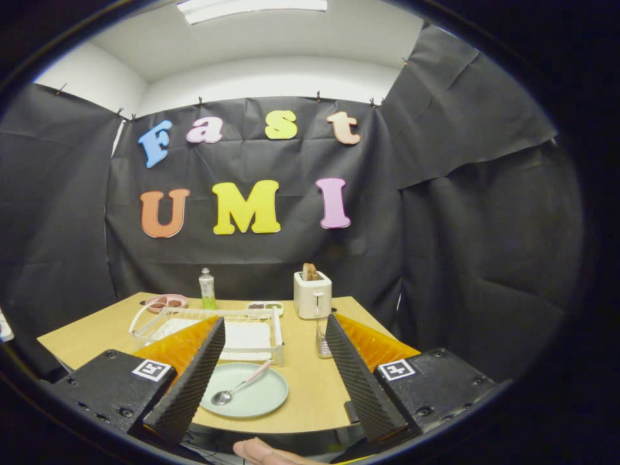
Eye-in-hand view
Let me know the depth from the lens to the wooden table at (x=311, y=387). Its depth is about 325 mm.
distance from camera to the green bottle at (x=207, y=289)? 744 mm.
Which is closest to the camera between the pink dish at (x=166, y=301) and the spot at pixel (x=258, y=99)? The pink dish at (x=166, y=301) is closest.
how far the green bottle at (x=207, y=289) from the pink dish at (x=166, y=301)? My estimate is 246 mm.
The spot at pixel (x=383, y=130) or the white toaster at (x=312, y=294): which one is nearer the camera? The white toaster at (x=312, y=294) is closer.
